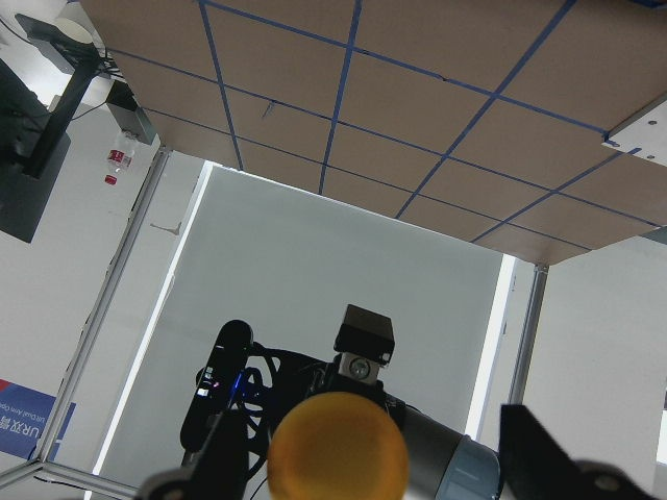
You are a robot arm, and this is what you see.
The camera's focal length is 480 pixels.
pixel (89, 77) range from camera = 1.2 meters.
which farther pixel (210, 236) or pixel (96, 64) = Pixel (210, 236).
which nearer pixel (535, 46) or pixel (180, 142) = Pixel (535, 46).
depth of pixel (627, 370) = 2.6 meters.
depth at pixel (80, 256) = 2.4 meters.
